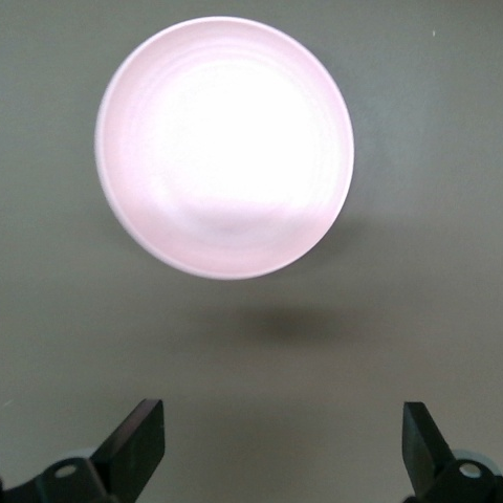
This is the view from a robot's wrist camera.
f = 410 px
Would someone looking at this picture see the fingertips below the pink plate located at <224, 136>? Yes.
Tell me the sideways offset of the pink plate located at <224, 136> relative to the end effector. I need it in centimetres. About 5.9 cm to the left.
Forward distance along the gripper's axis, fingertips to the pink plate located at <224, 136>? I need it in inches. Estimated 6.9 in.
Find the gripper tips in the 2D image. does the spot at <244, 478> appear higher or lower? In the 2D image, the spot at <244, 478> appears lower than the gripper tips.
